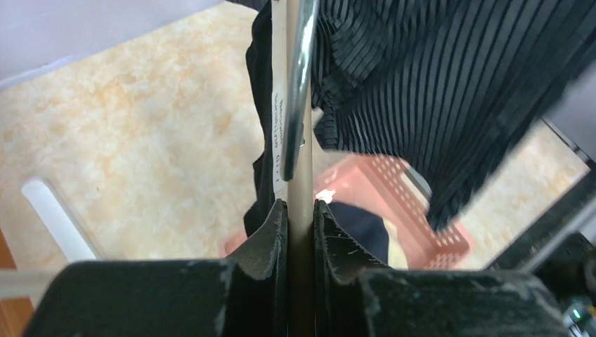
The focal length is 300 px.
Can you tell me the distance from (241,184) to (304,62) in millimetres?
395

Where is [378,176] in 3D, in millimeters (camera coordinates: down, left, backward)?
(14, -127, -513)

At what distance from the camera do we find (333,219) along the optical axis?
11.6 cm

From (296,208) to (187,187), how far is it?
0.413 metres

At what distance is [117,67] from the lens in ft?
1.804

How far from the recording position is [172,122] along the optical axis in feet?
1.719

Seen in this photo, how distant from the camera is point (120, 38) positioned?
1.851 ft

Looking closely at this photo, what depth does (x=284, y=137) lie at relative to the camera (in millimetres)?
123

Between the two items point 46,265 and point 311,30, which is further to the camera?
point 46,265

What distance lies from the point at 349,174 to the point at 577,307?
490mm

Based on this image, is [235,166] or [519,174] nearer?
[235,166]

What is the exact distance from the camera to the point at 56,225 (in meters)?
0.437

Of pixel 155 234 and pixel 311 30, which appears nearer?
pixel 311 30

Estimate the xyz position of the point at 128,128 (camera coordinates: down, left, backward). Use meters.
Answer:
(-0.069, 0.296, -0.511)

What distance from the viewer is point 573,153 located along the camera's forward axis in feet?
1.950

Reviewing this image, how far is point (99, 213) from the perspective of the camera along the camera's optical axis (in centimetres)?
45.8

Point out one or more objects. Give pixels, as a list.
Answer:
- wooden hanger [301,203]

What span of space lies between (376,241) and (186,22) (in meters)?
0.546
